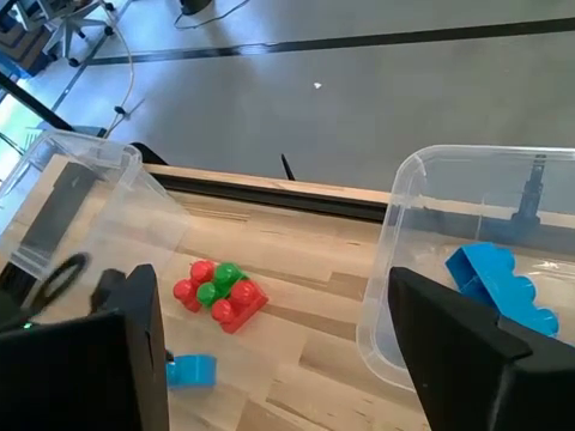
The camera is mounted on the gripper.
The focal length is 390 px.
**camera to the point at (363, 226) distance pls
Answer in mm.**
About 476mm

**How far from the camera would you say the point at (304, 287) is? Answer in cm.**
About 46.9cm

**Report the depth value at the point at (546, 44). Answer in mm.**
About 1503mm

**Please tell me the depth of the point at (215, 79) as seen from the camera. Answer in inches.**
About 87.5in

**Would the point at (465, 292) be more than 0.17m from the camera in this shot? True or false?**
True

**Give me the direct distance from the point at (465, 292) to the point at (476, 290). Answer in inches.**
About 0.4in

